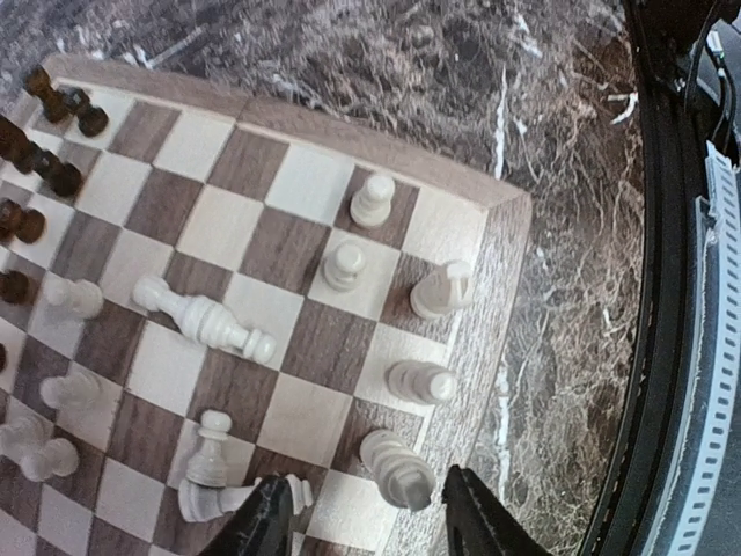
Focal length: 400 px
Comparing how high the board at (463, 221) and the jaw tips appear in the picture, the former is higher.
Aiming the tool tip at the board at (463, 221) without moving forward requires 4.2 centimeters to the right and 4.1 centimeters up.
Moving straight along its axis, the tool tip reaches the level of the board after 10.2 centimeters.
